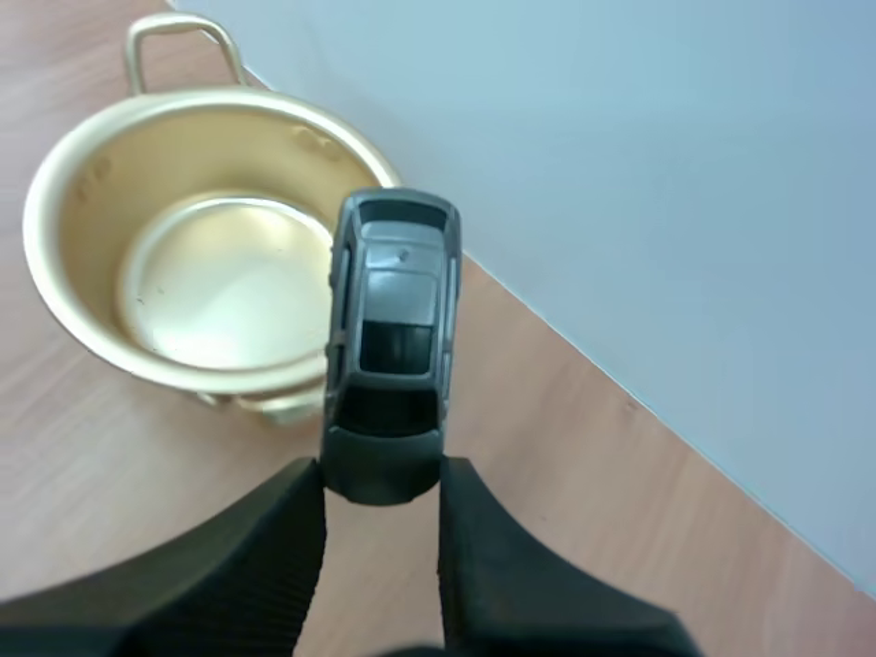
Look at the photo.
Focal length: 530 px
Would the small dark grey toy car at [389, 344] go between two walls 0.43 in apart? No
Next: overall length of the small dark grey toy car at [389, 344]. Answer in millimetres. Approximately 66 mm
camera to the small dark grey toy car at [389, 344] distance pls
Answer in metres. Approximately 0.106 m
